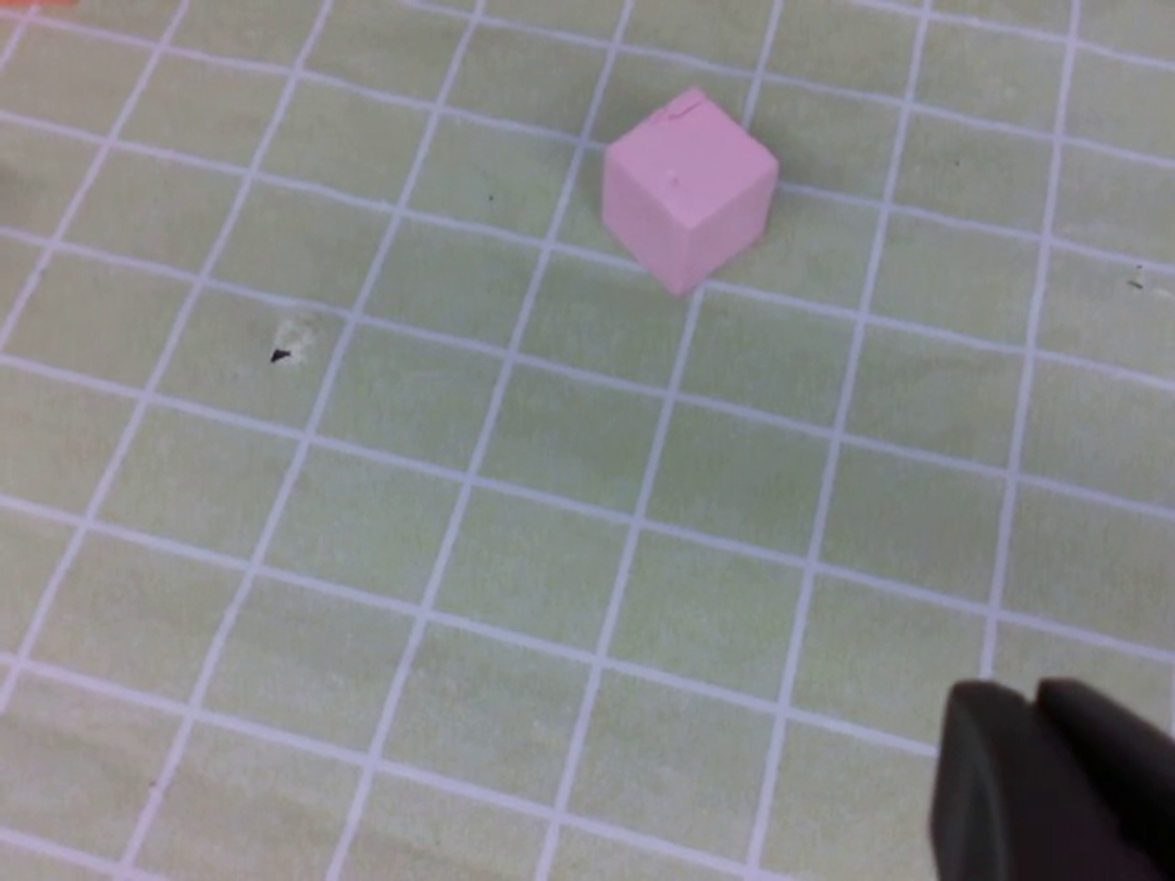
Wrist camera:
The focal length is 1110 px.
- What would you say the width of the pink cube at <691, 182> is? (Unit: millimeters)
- 48 mm.
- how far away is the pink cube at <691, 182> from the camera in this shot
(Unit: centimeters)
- 31.1 cm.
